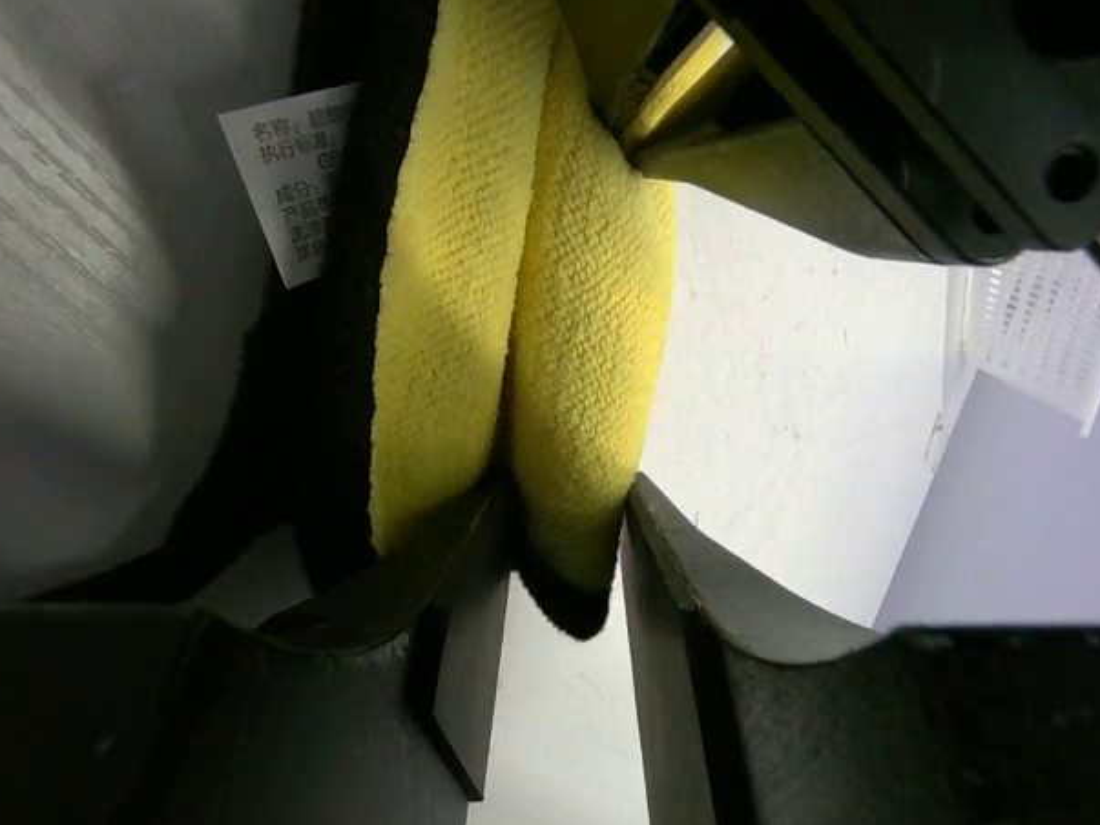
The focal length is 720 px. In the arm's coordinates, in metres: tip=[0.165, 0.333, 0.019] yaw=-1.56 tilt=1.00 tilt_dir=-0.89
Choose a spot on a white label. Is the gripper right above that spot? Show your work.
White label: pixel (289, 139)
Where the gripper would land: (504, 471)
Error right in the image ≈ -0.046 m
Error up in the image ≈ 0.069 m
Image right, in the arm's axes = (cos(yaw), sin(yaw)) = (cos(-1.56), sin(-1.56)) = (0.011, -1.000)
Image up, in the arm's axes = (-sin(yaw), cos(yaw)) = (1.000, 0.011)
Move = error right · image right + error up · image up = -0.046 · (0.011, -1.000) + 0.069 · (1.000, 0.011) = (0.068, 0.047) m
Goal = tip + move = (0.165, 0.333) + (0.068, 0.047) = (0.233, 0.380) m
Length of the move = √(0.068² + 0.047²) = 0.083 m
Lined up (within 0.02 m)? 0.083 ≥ 0.02, so no
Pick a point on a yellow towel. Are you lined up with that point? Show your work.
Yellow towel: pixel (531, 247)
Where the gripper would land: (504, 471)
Error right in the image ≈ -0.011 m, after correcting for the viewing angle (in raw pixels, the point is right of the landing spot)
Error up in the image ≈ 0.051 m
Image right, in the arm's axes = (cos(yaw), sin(yaw)) = (cos(-1.56), sin(-1.56)) = (0.011, -1.000)
Image up, in the arm's axes = (-sin(yaw), cos(yaw)) = (1.000, 0.011)
Move = error right · image right + error up · image up = -0.011 · (0.011, -1.000) + 0.051 · (1.000, 0.011) = (0.051, 0.012) m
Goal = tip + move = (0.165, 0.333) + (0.051, 0.012) = (0.216, 0.345) m
Length of the move = √(0.051² + 0.012²) = 0.052 m
Lined up (within 0.02 m)? 0.052 ≥ 0.02, so no
